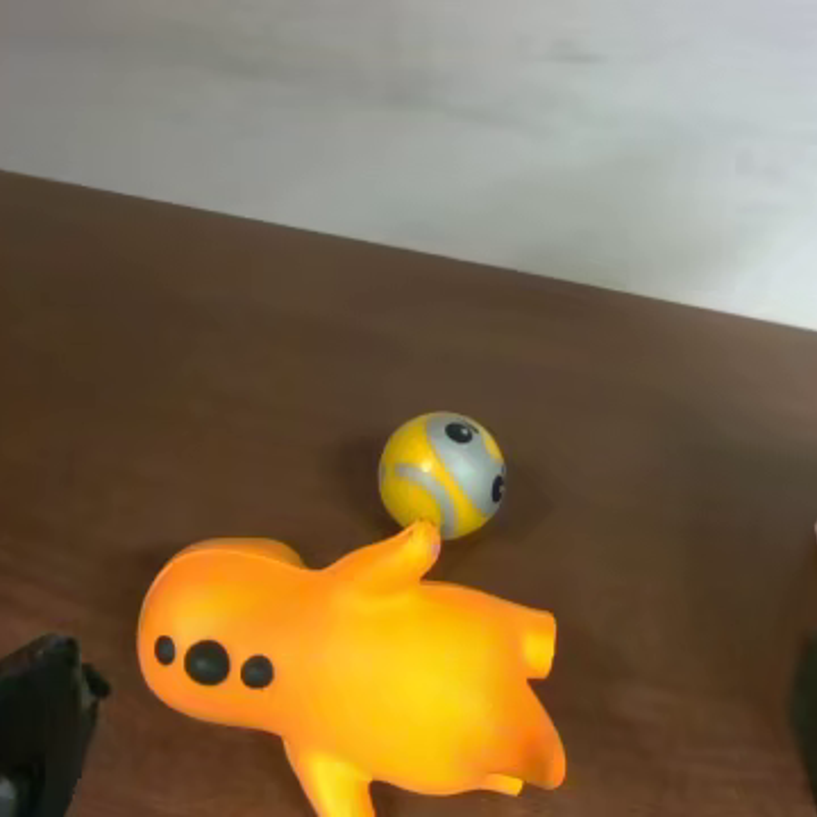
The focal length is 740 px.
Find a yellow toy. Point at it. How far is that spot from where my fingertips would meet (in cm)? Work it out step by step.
Where the fingertips would meet: at (440, 670), depth ≈ 9.5 cm
Yellow toy: at (371, 661), depth ≈ 22.2 cm
Forward = object depth - fingertip depth = 22.2 - 9.5 = 12.7 cm
Right of the fingertips ≈ -2.2 cm
Down from the fingertips ≈ 4.2 cm
Total distance = √(forward² + right² + down²) = √(12.7² + (-2.2)² + 4.2²) = 13.6 cm
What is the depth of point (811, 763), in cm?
9.1
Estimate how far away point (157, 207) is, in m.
0.637
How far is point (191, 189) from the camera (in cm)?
63.7
